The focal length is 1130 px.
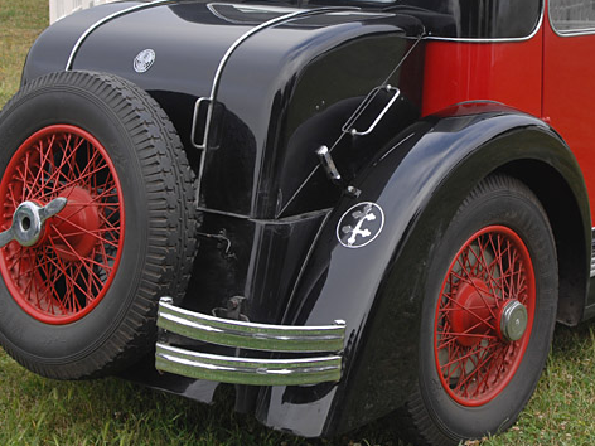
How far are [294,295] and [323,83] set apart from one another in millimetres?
631

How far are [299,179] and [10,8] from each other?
1278 centimetres

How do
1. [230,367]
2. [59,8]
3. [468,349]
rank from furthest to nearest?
1. [59,8]
2. [468,349]
3. [230,367]

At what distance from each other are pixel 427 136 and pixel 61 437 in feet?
4.98

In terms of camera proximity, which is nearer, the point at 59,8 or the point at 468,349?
the point at 468,349

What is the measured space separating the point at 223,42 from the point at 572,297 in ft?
5.14

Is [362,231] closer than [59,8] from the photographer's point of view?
Yes

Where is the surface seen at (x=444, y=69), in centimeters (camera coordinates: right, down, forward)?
(49, -52, 377)

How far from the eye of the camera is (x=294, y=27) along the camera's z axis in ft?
11.4

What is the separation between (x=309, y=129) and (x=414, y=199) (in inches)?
14.9

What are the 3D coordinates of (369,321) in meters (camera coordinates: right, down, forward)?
(0.20, 0.28, 3.19)

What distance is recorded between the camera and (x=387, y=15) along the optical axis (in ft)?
12.0

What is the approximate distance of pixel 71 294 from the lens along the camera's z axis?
11.5ft

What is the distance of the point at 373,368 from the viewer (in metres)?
3.22

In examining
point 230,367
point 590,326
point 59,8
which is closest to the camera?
point 230,367

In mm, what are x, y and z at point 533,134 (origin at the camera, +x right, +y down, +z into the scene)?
(765, -287, 3602)

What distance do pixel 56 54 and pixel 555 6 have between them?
1742 millimetres

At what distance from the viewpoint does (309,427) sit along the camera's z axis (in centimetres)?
318

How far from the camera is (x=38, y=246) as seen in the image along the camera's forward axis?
3460 millimetres

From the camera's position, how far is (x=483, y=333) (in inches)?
144

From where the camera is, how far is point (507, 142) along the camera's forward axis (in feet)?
11.5

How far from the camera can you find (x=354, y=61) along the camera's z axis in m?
3.44
